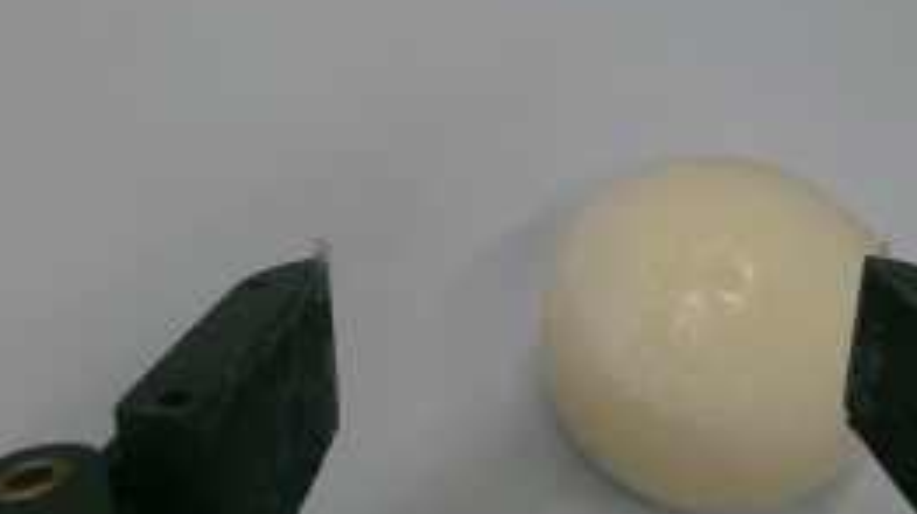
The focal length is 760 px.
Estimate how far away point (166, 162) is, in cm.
18.9
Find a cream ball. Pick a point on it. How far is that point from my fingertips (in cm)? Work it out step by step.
Where the fingertips would meet: pixel (579, 313), depth ≈ 11.4 cm
Cream ball: pixel (712, 326), depth ≈ 12.9 cm
Forward = object depth − fingertip depth = 12.9 − 11.4 = 1.5 cm
Right of the fingertips ≈ 2.4 cm
Down from the fingertips ≈ 0.3 cm
Total distance = √(forward² + right² + down²) = √(1.5² + 2.4² + 0.3²) = 2.8 cm
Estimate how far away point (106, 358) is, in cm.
16.0
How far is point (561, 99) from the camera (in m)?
0.204
